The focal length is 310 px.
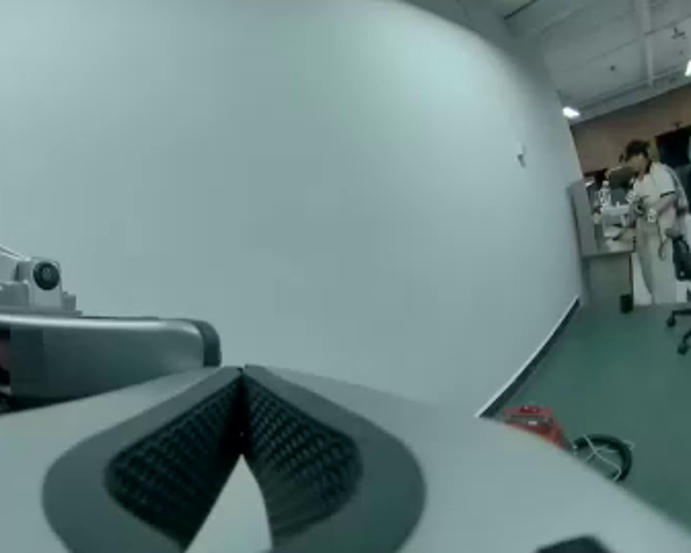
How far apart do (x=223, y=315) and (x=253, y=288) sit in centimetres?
11.1

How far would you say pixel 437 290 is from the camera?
129.5 centimetres

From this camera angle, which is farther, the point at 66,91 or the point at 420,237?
the point at 420,237

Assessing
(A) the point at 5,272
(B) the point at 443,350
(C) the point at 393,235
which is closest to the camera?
(A) the point at 5,272

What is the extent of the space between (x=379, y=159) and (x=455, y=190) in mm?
483

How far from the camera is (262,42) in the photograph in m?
0.81

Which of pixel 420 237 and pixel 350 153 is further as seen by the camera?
pixel 420 237

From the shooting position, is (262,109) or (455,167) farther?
(455,167)

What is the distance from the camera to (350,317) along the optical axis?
101.9 centimetres

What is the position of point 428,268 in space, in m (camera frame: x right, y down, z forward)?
(0.326, -0.028, 1.265)

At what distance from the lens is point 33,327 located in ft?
0.23

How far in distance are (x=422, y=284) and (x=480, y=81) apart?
1413 mm

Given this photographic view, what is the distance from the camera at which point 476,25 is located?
1864 mm

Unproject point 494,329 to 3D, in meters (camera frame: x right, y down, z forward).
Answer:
(0.750, 0.276, 1.608)

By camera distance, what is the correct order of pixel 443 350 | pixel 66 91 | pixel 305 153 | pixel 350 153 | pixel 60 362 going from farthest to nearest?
pixel 443 350, pixel 350 153, pixel 305 153, pixel 66 91, pixel 60 362

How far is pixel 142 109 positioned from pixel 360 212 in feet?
2.46

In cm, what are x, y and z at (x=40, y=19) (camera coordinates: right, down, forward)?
(-77.5, -68.6, 36.8)

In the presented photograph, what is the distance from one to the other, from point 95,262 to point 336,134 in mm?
841

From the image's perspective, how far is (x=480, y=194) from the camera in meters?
1.56

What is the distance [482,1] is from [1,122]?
3.18 m

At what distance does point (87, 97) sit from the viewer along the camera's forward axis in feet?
1.64

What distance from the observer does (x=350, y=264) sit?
1.02m

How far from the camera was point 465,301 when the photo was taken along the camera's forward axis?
1.43m
